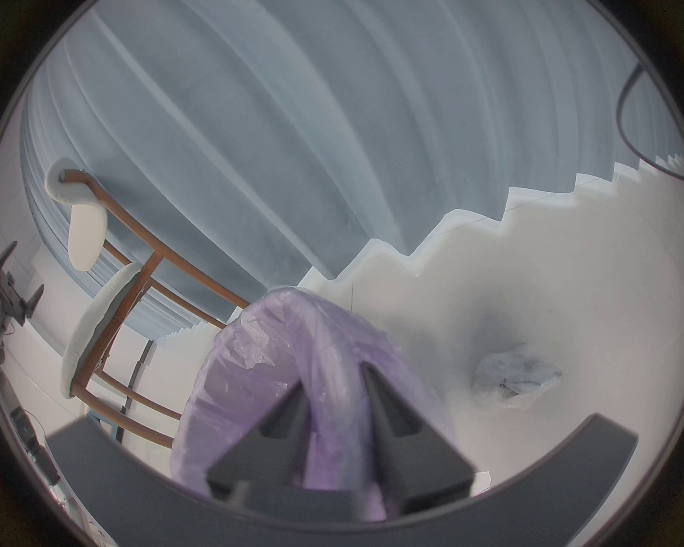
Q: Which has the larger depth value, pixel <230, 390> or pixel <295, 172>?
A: pixel <295, 172>
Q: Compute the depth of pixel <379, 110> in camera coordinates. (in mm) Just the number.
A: 221
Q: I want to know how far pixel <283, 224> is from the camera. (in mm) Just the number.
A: 352
